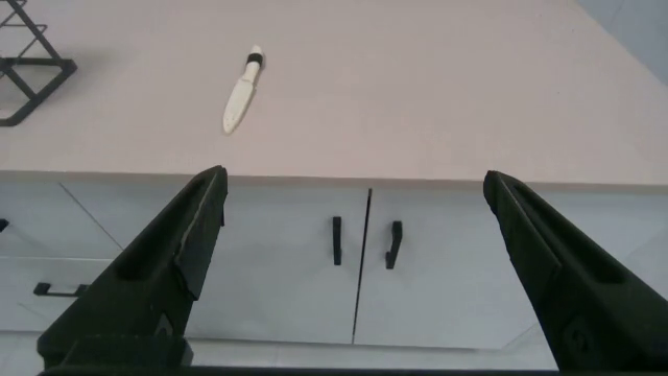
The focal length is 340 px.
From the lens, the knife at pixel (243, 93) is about 49.0 centimetres away.
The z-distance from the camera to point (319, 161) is 41.0 centimetres.
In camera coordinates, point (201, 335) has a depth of 90.6 centimetres.
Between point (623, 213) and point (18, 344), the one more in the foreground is point (623, 213).
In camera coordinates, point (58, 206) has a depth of 46.2 centimetres.
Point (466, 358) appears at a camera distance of 89.9 centimetres.
